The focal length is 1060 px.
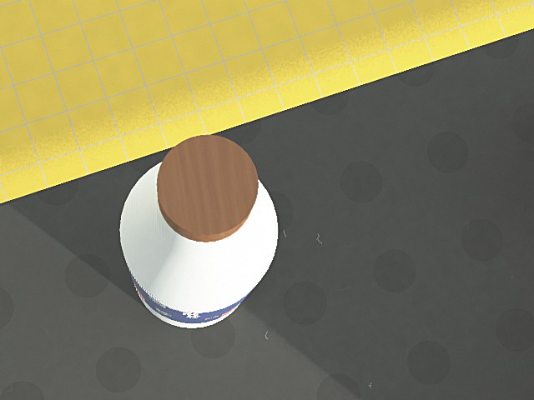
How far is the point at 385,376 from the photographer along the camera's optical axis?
537mm

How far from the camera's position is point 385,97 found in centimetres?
56.2

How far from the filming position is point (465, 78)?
1.863 ft

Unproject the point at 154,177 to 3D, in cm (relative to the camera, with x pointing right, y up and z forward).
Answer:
(-4.1, 0.8, 38.6)

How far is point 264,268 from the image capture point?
398mm

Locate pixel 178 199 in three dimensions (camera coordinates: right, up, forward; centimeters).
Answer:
(-2.6, 0.0, 30.9)

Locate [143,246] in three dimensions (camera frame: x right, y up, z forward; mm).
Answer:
(-44, -17, 377)

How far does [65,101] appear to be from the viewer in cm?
146.2

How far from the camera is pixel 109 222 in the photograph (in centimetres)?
53.8

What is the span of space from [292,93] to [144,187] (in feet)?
3.667

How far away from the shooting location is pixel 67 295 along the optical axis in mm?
529

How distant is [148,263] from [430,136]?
229 mm

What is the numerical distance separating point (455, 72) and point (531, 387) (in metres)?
0.170

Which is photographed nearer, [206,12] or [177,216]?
[177,216]

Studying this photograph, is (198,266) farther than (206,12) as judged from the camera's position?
No

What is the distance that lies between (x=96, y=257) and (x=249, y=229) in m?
0.185

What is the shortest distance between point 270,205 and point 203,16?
1.134 meters

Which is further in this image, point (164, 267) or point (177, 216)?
point (164, 267)

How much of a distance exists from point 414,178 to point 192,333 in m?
0.141

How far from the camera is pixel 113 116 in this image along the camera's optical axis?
4.804ft

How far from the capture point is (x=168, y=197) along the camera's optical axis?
30.9 cm

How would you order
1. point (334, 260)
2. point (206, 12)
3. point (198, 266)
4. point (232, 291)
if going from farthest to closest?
point (206, 12) → point (334, 260) → point (232, 291) → point (198, 266)

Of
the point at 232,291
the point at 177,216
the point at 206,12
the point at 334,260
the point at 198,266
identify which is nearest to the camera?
the point at 177,216
